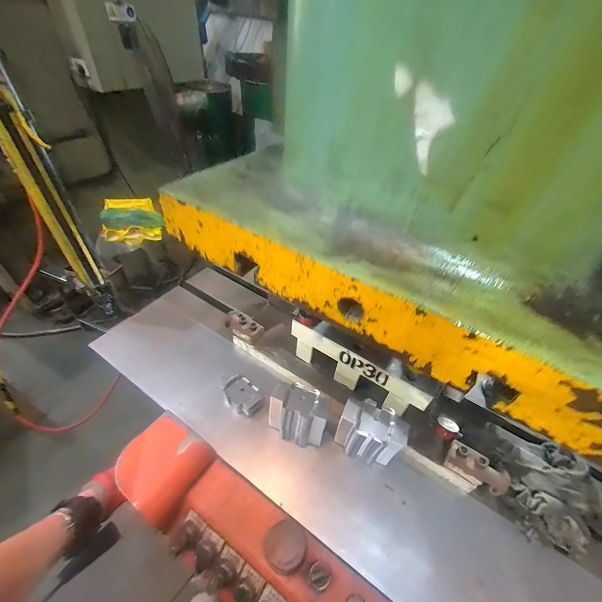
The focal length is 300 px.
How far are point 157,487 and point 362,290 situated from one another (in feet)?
1.494

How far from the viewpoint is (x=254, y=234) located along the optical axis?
0.345 m

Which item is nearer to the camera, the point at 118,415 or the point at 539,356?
the point at 539,356

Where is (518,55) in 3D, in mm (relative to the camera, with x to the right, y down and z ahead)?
(152, -171, 207)

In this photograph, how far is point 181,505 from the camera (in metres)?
0.483

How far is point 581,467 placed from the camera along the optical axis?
511 millimetres

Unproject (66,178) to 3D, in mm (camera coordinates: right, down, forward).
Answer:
(-1231, -642, 1559)

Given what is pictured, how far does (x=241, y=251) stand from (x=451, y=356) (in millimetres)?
264

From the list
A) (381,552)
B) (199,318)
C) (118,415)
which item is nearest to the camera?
(381,552)

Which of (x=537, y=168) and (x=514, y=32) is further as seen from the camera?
(x=537, y=168)

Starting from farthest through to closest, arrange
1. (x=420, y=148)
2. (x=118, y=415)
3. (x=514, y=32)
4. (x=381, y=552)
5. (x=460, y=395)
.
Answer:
1. (x=118, y=415)
2. (x=460, y=395)
3. (x=381, y=552)
4. (x=420, y=148)
5. (x=514, y=32)

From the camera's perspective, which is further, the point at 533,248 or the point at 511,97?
the point at 533,248

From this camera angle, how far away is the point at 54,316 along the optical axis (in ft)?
5.502

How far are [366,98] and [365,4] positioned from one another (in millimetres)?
67

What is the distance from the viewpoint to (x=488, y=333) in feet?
0.840

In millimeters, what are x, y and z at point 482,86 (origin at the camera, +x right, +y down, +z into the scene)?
(137, -162, 225)

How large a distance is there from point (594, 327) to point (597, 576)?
477 millimetres

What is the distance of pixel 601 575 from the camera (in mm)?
453

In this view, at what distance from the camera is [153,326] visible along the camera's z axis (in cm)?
69.7

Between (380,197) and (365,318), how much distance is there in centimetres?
13.0

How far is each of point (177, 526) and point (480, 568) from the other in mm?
467

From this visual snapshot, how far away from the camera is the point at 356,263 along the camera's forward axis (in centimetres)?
31.1

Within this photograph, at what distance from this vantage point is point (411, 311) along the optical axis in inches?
11.12
